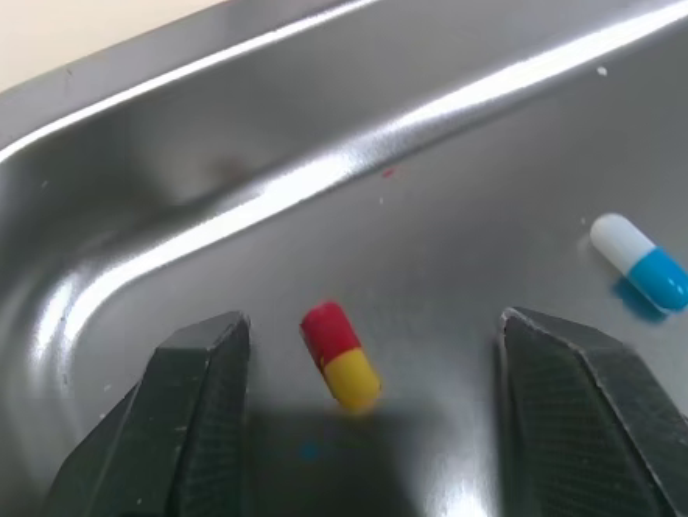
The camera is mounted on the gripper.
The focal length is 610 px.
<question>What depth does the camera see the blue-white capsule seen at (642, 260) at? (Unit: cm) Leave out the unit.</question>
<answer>10.5</answer>
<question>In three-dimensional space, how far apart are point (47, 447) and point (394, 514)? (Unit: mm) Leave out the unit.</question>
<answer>54</answer>
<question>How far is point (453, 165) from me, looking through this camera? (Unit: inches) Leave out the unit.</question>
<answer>4.7</answer>
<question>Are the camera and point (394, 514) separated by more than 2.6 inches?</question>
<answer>Yes.</answer>
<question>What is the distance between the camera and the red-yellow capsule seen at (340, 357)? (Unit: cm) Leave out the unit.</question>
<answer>10.0</answer>
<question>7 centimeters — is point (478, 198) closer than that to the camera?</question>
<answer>No.</answer>
